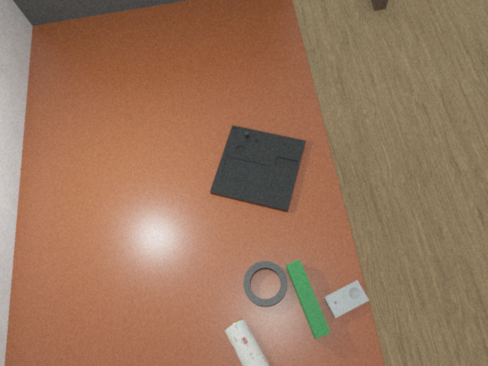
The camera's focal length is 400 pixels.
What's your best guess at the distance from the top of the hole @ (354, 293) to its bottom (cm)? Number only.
0.6
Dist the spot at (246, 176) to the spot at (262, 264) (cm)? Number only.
24.9
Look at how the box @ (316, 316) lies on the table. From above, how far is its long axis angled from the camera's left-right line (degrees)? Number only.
70
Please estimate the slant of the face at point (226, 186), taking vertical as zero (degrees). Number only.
90
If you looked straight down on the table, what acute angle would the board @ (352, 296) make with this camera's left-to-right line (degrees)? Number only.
25
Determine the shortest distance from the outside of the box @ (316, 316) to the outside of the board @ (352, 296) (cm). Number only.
2.2
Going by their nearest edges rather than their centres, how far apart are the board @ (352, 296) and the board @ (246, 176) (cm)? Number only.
23.6
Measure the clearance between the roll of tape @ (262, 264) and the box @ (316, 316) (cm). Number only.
0.9
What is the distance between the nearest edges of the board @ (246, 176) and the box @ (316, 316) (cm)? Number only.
13.8
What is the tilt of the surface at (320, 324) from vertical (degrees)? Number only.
90
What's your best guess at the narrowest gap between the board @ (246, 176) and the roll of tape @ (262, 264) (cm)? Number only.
14.4
